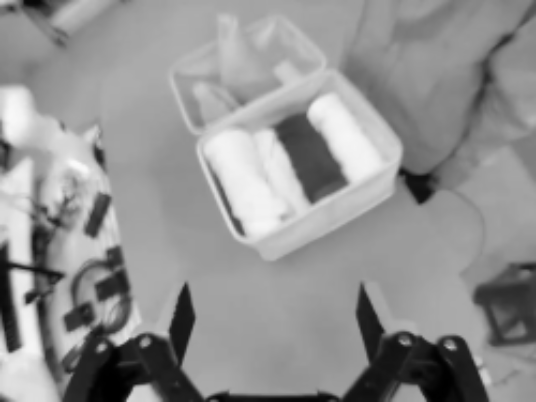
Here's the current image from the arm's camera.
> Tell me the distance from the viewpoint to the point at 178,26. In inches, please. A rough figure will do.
92
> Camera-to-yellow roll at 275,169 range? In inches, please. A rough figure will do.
20
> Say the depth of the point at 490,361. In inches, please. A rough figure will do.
41
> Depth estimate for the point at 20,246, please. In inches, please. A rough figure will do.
33
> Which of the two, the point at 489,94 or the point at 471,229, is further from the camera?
point at 471,229
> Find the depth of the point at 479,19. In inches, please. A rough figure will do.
12
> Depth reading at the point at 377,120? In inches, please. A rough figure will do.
17
